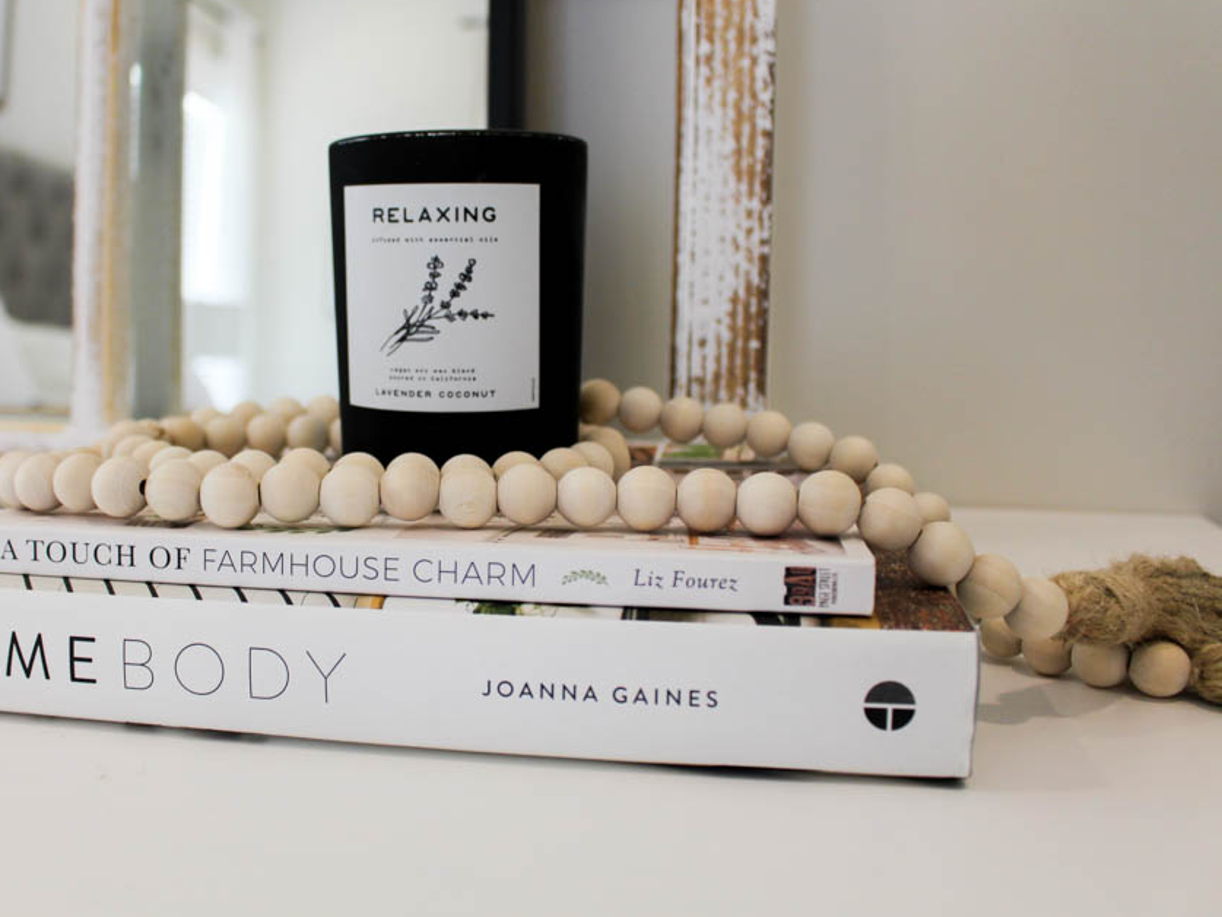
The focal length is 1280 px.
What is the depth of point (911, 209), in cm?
52.3
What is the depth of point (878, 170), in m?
0.524
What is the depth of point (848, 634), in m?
0.287
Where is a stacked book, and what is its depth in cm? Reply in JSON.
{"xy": [431, 634], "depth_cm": 29.9}
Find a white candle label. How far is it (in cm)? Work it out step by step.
Location: (441, 297)
Opposite edges: (438, 183), (447, 411)
Span in the image = sqrt((447 - 438)**2 + (411 - 183)**2) = 228 px
Real span ~ 6.4 cm
Distance = focal length * real span / span in the image = 1280 * 6.4 / 228 = 35.9 cm
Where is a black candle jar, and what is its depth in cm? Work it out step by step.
Location: (459, 291)
Opposite edges: (453, 454), (459, 133)
Span in the image = sqrt((459 - 453)**2 + (454 - 133)**2) = 321 px
Real span ~ 9.0 cm
Distance = focal length * real span / span in the image = 1280 * 9.0 / 321 = 35.9 cm
